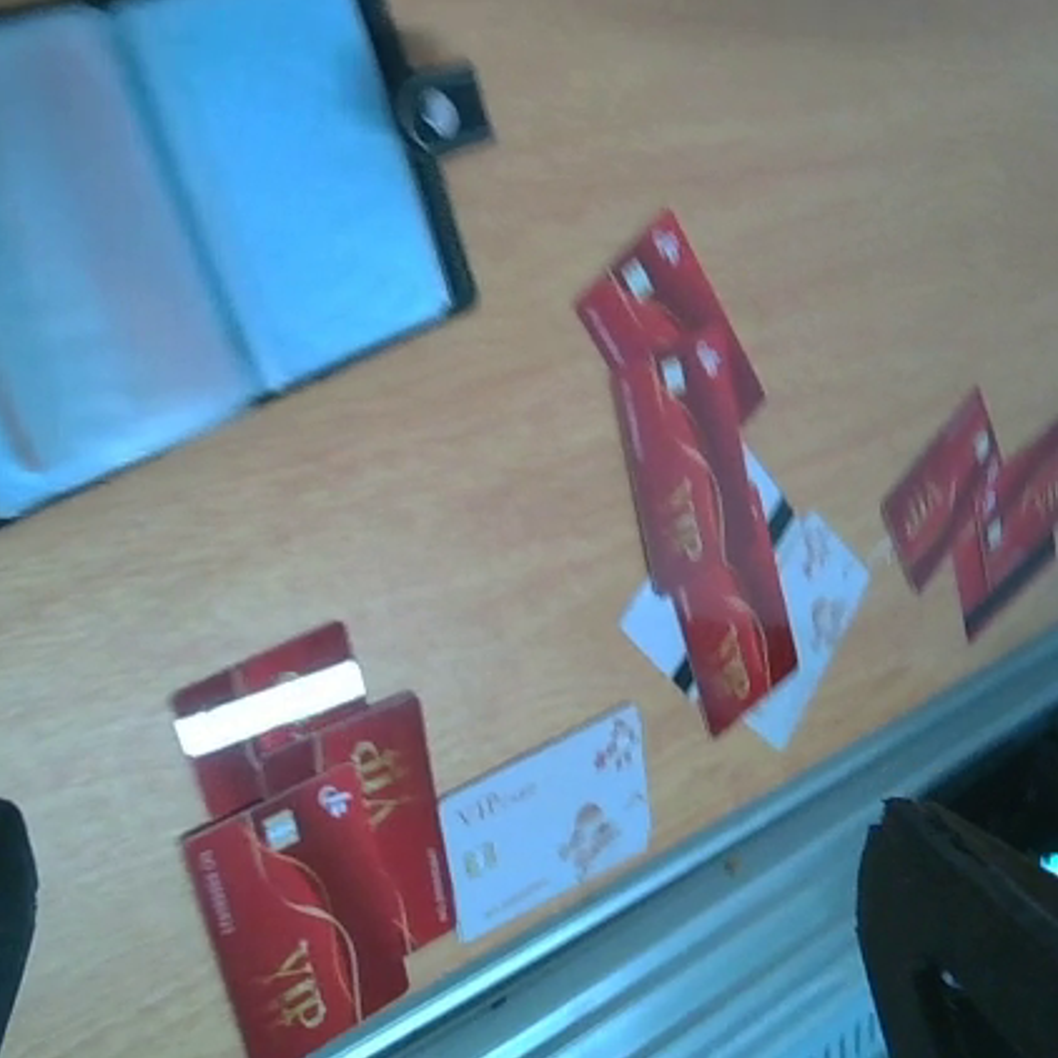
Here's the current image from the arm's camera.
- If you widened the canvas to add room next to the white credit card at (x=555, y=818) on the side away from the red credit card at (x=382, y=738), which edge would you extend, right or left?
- Right.
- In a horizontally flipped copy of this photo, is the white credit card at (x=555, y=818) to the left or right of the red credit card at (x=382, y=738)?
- Left.
